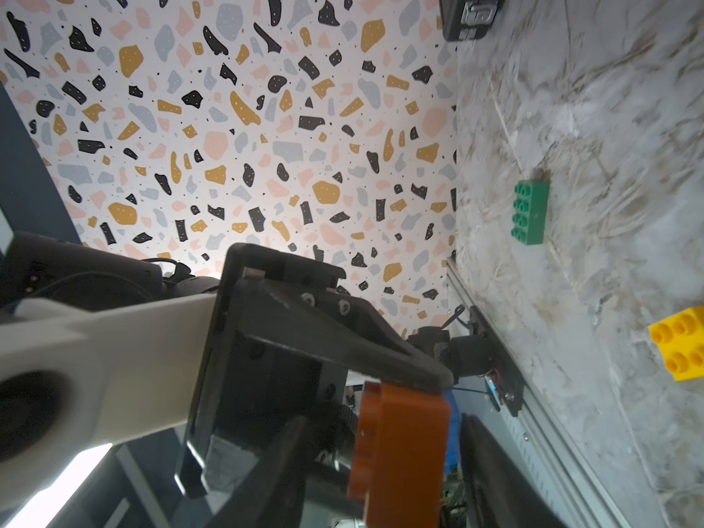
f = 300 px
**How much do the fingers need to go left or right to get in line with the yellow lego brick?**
The left-right offset of the yellow lego brick with respect to the end effector is 0.169 meters to the right.

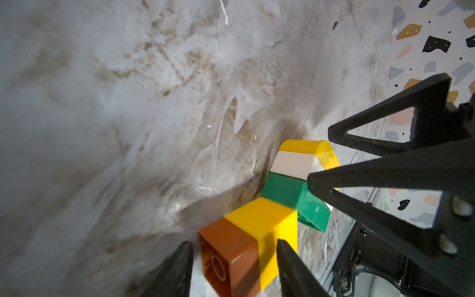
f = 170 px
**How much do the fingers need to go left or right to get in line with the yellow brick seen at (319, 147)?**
The left-right offset of the yellow brick seen at (319, 147) with respect to the end effector is 0.065 meters to the right.

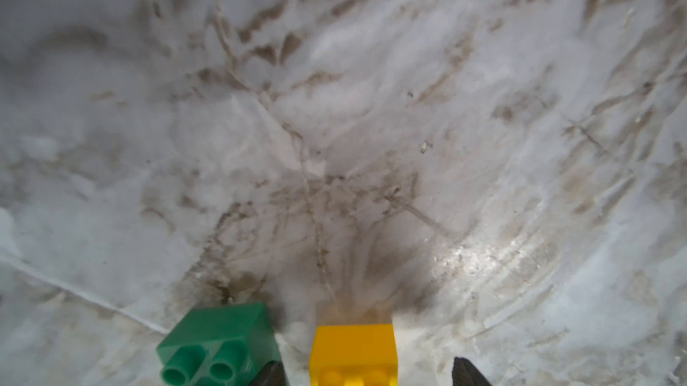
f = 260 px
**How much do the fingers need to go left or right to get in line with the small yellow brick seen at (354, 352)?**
The left-right offset of the small yellow brick seen at (354, 352) with respect to the end effector is 0.005 meters to the left.

